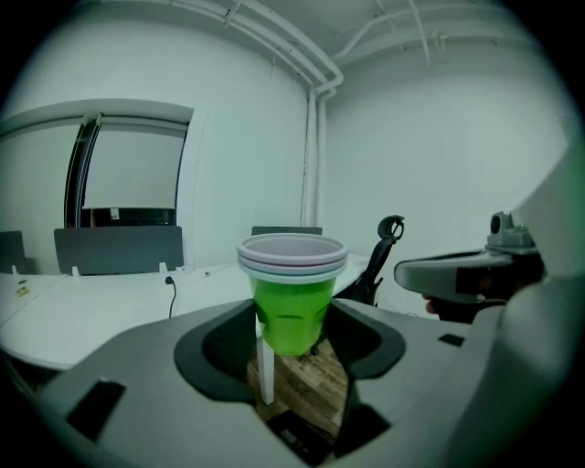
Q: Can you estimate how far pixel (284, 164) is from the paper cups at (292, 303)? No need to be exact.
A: 50 in
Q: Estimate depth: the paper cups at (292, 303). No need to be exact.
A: 3 in
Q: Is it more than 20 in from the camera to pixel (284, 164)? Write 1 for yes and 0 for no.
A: 1
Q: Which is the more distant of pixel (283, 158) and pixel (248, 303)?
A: pixel (283, 158)
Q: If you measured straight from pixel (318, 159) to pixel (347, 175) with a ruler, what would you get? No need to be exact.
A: 15 in
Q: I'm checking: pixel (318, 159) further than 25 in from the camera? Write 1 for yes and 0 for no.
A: 1
